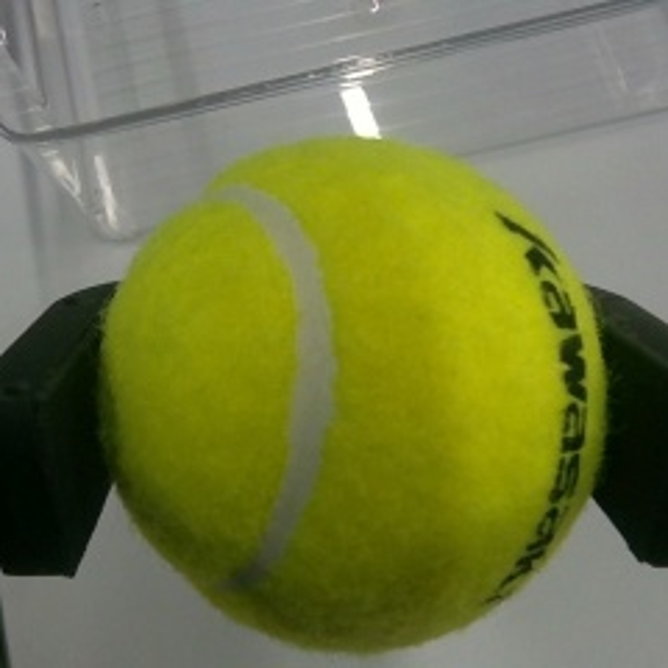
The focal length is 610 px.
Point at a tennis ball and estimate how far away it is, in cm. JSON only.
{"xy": [352, 396], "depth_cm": 6.4}
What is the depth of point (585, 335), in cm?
7.3
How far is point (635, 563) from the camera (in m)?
0.199
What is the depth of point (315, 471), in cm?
6.5
